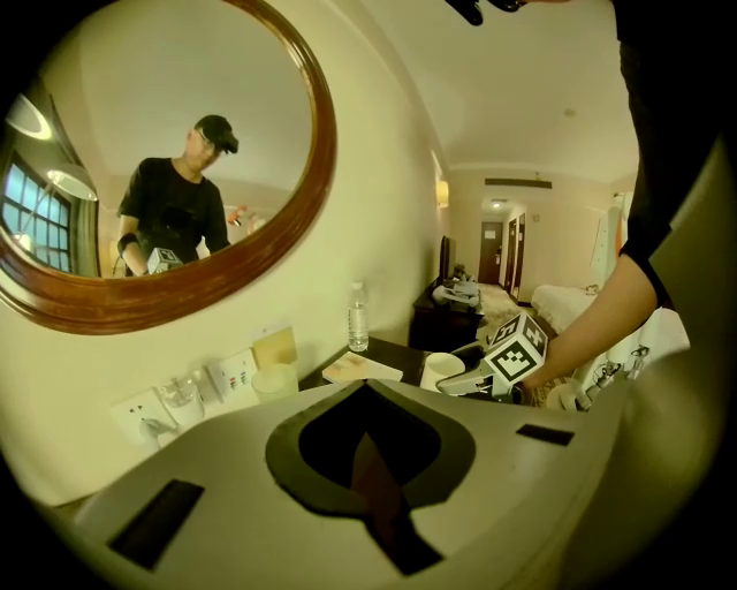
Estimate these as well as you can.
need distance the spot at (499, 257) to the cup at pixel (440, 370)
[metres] ~4.83 metres
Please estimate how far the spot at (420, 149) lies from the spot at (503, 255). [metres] ~3.87 metres
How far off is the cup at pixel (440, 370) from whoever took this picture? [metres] ~0.34 metres
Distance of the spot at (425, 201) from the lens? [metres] ~1.43 metres
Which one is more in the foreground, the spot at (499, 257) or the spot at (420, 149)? The spot at (420, 149)
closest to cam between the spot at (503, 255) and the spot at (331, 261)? The spot at (331, 261)
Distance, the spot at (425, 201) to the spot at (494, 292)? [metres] ~4.02 metres
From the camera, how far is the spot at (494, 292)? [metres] ~4.04 metres
